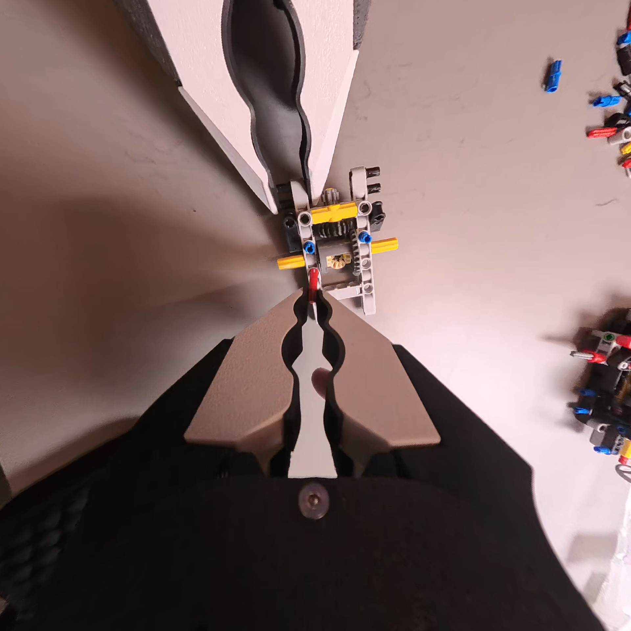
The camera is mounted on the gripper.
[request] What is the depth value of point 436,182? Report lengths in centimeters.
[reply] 17.0
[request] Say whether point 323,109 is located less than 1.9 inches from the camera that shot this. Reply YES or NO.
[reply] NO
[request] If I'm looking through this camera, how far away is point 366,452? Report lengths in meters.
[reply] 0.069
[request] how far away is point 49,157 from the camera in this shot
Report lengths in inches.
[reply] 5.8
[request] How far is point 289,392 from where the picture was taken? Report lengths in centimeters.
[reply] 7.6
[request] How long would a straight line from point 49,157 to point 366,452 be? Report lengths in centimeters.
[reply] 21.7
